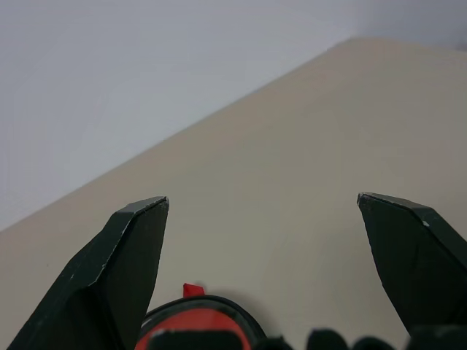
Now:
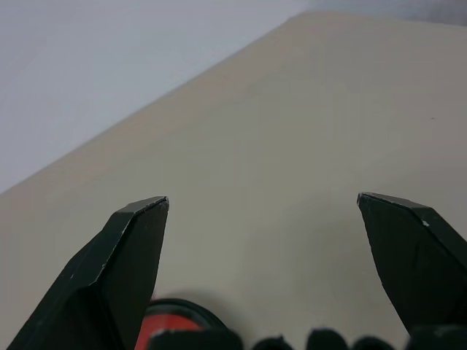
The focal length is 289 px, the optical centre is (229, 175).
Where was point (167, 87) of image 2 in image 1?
[209, 103]
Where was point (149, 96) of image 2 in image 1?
[192, 111]
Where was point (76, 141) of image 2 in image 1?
[122, 150]
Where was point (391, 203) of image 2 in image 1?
on the gripper
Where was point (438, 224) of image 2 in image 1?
on the gripper
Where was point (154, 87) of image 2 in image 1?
[197, 103]
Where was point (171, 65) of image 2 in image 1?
[214, 83]
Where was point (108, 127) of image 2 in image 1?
[152, 139]
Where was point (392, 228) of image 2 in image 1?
on the gripper
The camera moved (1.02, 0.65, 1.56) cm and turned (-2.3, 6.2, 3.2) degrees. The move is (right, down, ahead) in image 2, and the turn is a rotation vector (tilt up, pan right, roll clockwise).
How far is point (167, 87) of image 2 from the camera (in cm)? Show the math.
Same point in image 1: (209, 103)
Lens distortion: small
Without the rotation = (209, 103) rotated by (2.3, -6.2, -3.2) degrees = (172, 92)
Parallax in x = 172 - 167 = 5 px, too small to triangulate
Estimated depth ≈ 61.6 cm
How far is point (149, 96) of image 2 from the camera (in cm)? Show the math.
Same point in image 1: (192, 111)
Lens distortion: small
Without the rotation = (192, 111) rotated by (2.3, -6.2, -3.2) degrees = (155, 100)
Parallax in x = 155 - 149 = 6 px, too small to triangulate
Estimated depth ≈ 61.5 cm
